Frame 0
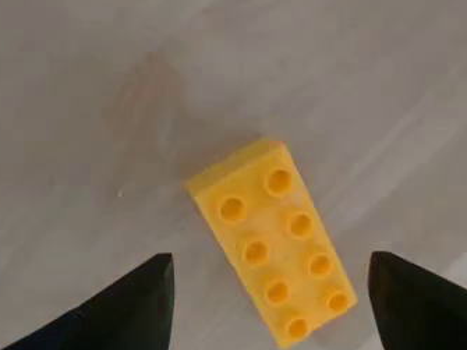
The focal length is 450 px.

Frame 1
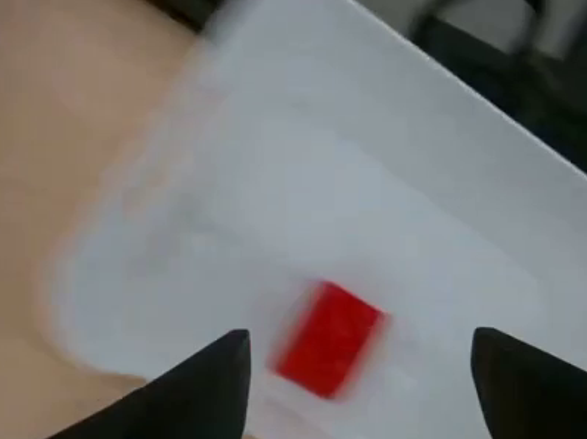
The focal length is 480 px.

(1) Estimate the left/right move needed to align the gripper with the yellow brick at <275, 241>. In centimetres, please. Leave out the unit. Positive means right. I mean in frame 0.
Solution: +0.5
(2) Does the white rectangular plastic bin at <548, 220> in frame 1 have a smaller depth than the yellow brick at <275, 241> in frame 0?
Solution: no
